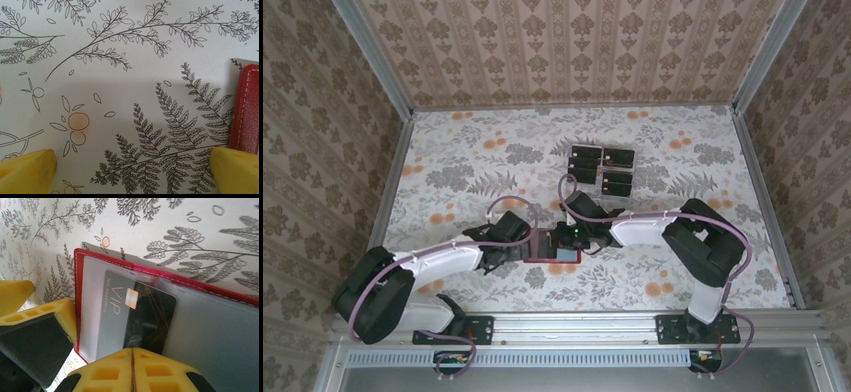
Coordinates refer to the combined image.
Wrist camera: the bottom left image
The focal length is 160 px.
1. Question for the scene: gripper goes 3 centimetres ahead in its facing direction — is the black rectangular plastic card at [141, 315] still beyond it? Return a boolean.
False
